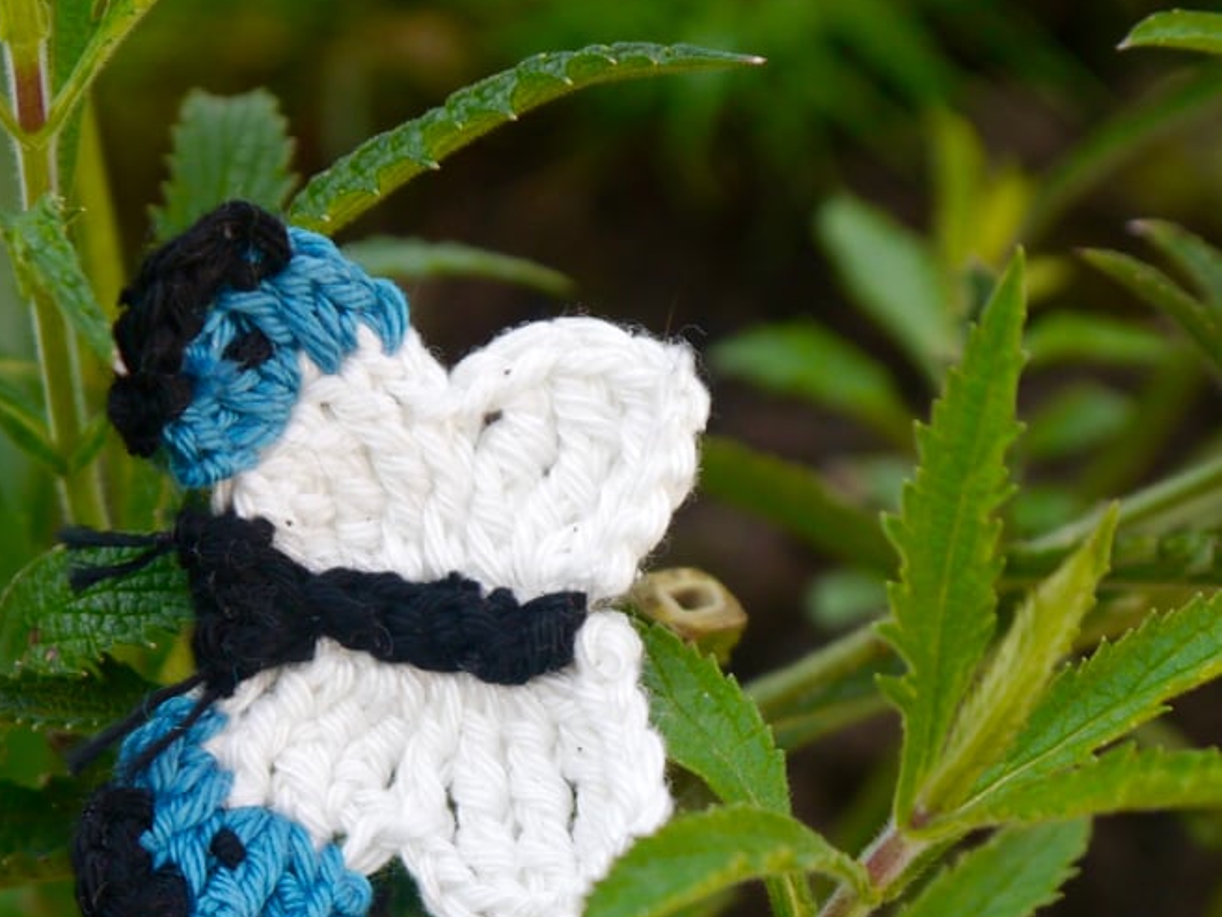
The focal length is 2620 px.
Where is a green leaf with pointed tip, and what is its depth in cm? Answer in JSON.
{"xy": [952, 541], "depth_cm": 19.4}
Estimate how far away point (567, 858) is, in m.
0.20
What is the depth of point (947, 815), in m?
0.20
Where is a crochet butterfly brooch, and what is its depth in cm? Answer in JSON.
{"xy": [379, 610], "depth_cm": 20.3}
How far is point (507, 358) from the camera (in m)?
0.20
